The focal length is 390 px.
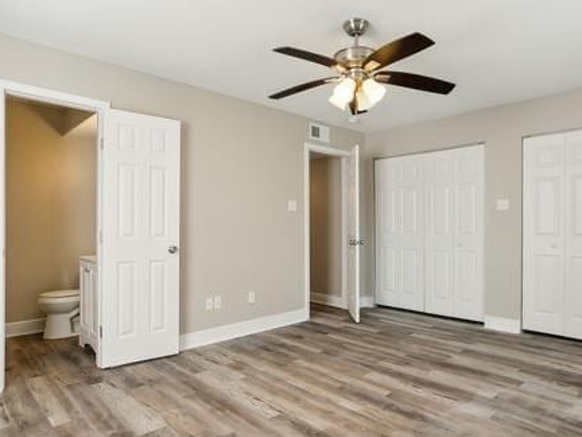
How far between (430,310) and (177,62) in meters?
4.07

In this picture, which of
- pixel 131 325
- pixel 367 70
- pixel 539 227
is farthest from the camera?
pixel 539 227

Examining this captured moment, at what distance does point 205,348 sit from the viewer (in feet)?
12.1

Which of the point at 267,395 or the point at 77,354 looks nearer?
the point at 267,395

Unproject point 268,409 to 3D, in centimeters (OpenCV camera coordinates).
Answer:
(-14, 122, 242)

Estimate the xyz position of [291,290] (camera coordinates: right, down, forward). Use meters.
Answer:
(0.01, 0.88, 4.64)

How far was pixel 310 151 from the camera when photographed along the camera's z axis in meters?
5.00

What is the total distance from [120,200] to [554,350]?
4.16 meters

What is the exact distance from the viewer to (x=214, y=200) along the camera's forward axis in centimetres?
398

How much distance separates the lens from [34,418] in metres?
2.34

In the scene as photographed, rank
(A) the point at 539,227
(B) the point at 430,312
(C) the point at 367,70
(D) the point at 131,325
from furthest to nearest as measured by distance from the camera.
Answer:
(B) the point at 430,312, (A) the point at 539,227, (D) the point at 131,325, (C) the point at 367,70

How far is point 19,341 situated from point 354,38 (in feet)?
13.9

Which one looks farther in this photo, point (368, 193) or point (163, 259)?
point (368, 193)

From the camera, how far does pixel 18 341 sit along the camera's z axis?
13.0ft

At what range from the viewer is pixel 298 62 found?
325cm

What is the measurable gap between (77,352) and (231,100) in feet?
9.44

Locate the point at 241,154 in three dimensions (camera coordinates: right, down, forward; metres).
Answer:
(-0.52, -0.68, 4.21)

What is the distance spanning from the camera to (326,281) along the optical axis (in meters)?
5.85

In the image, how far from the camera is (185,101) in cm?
381

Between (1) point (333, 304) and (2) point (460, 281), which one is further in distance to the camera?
(1) point (333, 304)

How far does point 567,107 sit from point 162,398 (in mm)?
4549

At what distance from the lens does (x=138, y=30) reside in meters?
2.80

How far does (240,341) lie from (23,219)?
2.78m
